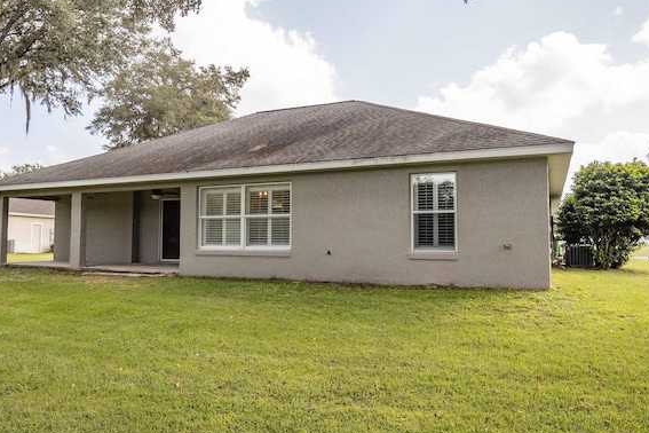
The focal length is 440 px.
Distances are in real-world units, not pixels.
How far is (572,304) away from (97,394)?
6694 mm

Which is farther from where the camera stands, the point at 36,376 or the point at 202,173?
the point at 202,173

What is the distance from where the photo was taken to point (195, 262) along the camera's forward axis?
10773 mm

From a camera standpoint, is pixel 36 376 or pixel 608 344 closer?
pixel 36 376

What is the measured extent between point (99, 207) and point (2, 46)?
6.81 m

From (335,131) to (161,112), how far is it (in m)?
22.2

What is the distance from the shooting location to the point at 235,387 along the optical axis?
3.95 m

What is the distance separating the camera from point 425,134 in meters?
9.46

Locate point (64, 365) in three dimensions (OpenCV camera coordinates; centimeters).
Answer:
(-270, 155, 455)

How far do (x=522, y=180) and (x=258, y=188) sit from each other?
571 centimetres

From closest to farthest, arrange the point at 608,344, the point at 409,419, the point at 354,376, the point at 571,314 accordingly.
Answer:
the point at 409,419 → the point at 354,376 → the point at 608,344 → the point at 571,314

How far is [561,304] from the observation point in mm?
6918

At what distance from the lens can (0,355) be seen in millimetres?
4957

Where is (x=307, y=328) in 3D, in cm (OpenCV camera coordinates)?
(-23, 152, 596)

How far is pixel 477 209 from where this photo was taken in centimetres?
828

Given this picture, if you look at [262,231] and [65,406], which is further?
[262,231]

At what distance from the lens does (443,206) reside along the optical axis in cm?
862

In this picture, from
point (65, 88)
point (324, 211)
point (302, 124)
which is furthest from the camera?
point (65, 88)

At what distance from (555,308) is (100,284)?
9052mm

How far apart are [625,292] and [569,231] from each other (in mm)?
5886

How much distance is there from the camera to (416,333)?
560cm

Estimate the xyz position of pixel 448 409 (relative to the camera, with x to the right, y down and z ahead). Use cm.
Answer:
(98, 152, 345)

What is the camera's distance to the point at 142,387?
396cm
